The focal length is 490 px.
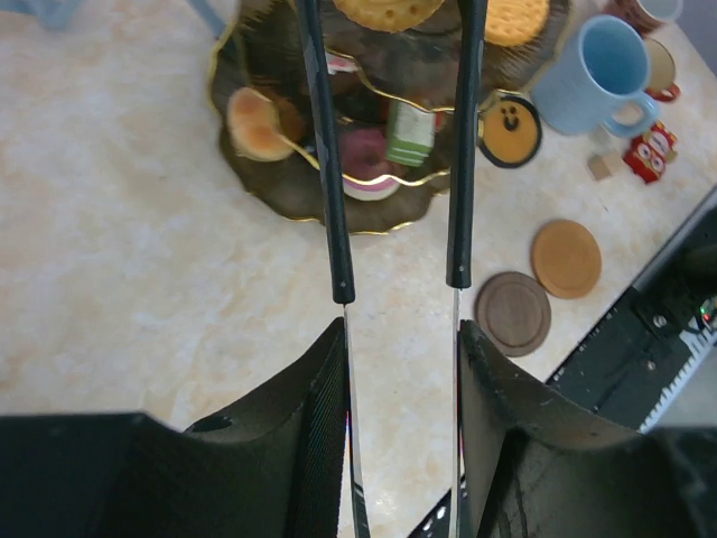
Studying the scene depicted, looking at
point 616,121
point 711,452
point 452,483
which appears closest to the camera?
point 711,452

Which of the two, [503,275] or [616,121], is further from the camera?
[616,121]

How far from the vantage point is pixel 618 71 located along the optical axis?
0.516m

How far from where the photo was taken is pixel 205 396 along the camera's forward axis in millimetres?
432

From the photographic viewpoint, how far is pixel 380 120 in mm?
361

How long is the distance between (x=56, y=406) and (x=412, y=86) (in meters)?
0.377

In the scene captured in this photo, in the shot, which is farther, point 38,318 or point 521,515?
point 38,318

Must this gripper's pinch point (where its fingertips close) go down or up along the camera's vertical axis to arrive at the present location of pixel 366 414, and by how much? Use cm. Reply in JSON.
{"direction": "down", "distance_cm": 11.8}

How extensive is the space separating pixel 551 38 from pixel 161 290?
36.1cm

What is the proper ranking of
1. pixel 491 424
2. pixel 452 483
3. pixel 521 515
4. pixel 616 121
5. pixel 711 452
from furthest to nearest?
pixel 616 121, pixel 452 483, pixel 491 424, pixel 521 515, pixel 711 452

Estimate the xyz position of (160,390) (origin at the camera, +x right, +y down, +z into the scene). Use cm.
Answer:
(-16.6, 10.3, 42.6)

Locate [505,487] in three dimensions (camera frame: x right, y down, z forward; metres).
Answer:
(0.024, 0.036, 0.077)

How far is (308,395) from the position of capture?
89mm

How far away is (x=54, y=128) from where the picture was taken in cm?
43.6

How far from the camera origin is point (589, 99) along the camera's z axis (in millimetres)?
483

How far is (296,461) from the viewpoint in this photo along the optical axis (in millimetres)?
69

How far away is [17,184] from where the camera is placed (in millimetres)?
425

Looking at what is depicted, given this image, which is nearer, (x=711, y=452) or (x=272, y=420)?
(x=711, y=452)

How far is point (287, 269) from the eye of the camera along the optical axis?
462mm

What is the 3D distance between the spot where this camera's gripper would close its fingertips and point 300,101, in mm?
241

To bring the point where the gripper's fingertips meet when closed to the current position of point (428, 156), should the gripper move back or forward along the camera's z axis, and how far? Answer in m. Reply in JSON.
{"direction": "forward", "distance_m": 0.218}

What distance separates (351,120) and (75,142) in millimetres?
248

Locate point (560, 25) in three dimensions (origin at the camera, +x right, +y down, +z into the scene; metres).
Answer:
(0.116, -0.140, 0.265)

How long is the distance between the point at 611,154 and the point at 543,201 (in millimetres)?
102

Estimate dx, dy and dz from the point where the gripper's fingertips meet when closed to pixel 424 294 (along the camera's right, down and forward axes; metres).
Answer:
(0.052, 0.006, 0.338)

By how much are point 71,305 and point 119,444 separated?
1.459 feet

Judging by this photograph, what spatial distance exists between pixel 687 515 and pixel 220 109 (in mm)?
444
